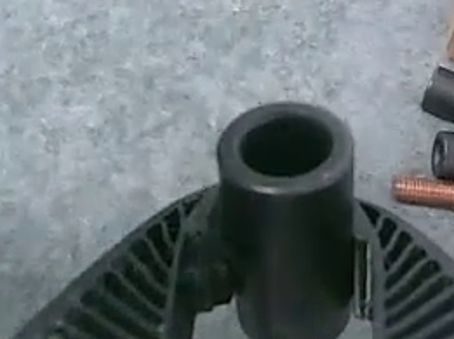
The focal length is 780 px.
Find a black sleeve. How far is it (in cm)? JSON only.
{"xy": [286, 221], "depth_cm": 11.0}
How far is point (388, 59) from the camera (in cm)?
33.0
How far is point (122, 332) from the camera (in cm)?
9.3
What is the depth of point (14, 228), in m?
0.26
